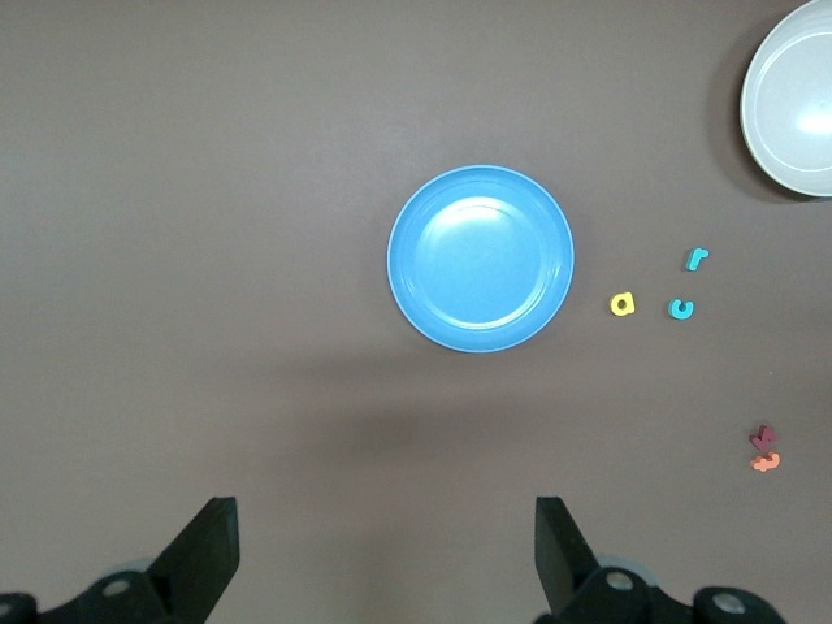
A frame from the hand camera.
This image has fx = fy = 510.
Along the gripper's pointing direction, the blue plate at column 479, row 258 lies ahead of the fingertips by 39 centimeters.
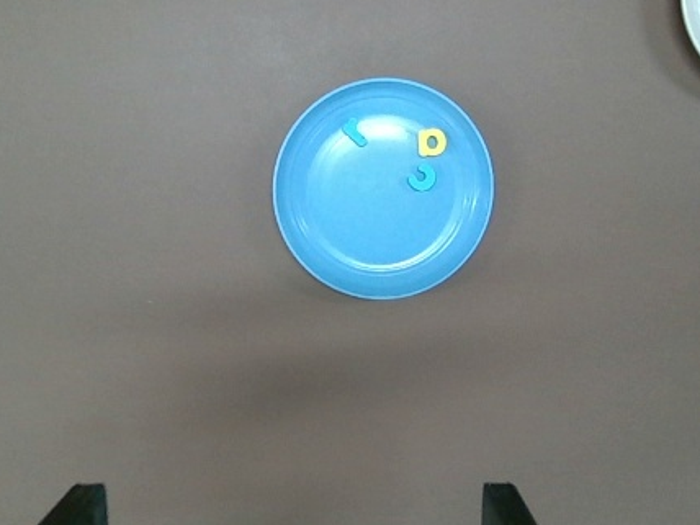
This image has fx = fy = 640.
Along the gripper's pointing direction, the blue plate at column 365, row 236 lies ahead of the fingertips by 43 centimeters.
